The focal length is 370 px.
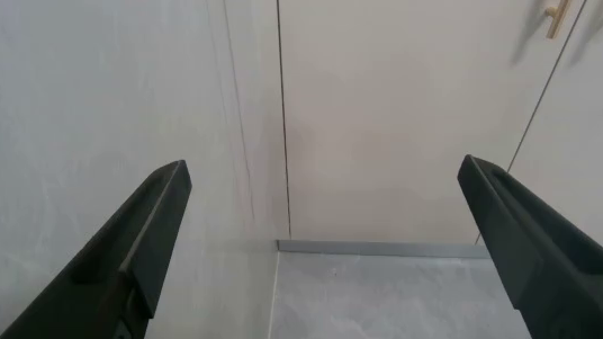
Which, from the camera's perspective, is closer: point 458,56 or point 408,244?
point 458,56

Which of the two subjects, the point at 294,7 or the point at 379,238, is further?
the point at 379,238

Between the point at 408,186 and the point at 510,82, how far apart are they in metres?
0.23

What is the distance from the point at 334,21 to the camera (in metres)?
0.50

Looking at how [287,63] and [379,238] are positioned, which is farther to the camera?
[379,238]

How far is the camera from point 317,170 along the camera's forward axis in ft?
2.16

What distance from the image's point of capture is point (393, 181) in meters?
0.67

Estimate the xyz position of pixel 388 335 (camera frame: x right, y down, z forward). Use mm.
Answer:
(176, 335, 729)

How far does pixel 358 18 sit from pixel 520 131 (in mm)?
329

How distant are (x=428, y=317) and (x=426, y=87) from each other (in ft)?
1.58

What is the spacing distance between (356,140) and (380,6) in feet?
0.69

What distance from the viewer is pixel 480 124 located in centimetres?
59.5

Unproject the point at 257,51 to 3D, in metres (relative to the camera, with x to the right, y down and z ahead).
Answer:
(-0.062, -0.164, 0.523)

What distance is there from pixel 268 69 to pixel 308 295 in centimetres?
48.7

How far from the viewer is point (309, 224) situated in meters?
0.75

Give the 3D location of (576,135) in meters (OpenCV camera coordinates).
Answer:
(0.455, -0.056, 0.611)

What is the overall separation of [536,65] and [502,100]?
0.06 m

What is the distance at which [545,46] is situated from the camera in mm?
516

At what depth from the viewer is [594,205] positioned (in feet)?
2.34

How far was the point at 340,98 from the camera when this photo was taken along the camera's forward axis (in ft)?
1.88

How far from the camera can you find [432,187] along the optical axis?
0.68 m
